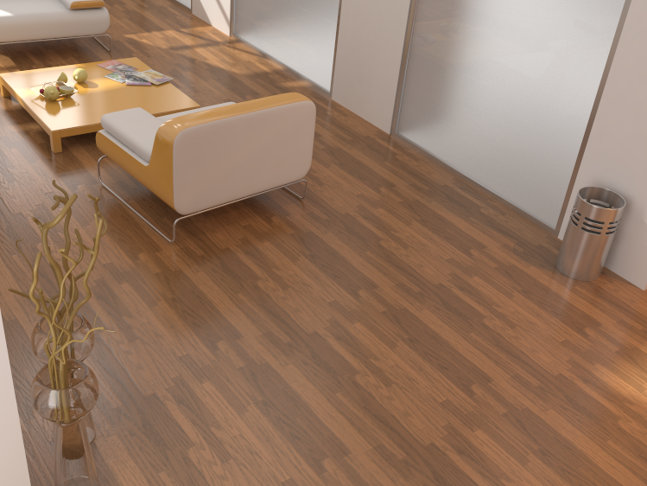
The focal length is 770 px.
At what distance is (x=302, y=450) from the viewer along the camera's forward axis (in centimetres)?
291

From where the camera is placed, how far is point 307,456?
2890mm

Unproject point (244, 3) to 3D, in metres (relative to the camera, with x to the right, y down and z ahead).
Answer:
(-0.67, -2.05, 6.65)

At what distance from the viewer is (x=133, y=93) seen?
5.26 m

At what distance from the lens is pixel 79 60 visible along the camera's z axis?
6.11 meters

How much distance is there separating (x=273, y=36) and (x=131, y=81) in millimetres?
1483

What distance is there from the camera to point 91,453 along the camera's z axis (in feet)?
8.44

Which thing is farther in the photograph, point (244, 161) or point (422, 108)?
point (422, 108)

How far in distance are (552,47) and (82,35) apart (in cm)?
411

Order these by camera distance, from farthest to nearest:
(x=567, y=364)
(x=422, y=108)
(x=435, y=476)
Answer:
(x=422, y=108)
(x=567, y=364)
(x=435, y=476)

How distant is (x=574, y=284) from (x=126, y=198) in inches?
99.3

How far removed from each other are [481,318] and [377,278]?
57cm

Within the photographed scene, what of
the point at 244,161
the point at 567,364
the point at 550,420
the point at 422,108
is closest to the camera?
the point at 550,420

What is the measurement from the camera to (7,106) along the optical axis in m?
5.25

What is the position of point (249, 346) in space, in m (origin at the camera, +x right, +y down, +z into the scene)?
(-0.33, 0.46, 3.40)

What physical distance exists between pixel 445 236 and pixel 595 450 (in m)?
1.63

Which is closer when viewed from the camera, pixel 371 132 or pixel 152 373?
pixel 152 373

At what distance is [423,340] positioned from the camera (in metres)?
3.55

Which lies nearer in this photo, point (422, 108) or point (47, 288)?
point (47, 288)

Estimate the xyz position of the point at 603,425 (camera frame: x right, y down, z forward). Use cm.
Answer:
(118, 77, 317)

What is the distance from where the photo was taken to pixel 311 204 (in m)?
4.52

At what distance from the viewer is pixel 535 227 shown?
4552 millimetres

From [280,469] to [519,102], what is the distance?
8.83ft
